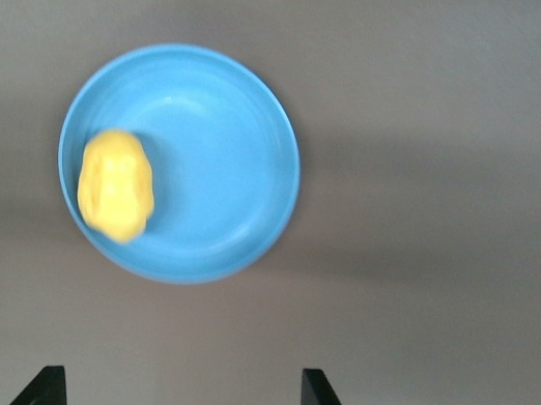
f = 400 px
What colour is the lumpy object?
Yellow

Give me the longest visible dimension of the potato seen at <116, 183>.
3.5 inches

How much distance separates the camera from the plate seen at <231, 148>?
13.2 inches

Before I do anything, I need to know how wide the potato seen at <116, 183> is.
2.3 inches

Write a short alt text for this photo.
Yellow lump on a round blue plate, seen from above

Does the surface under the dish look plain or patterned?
Plain, with soft shadows

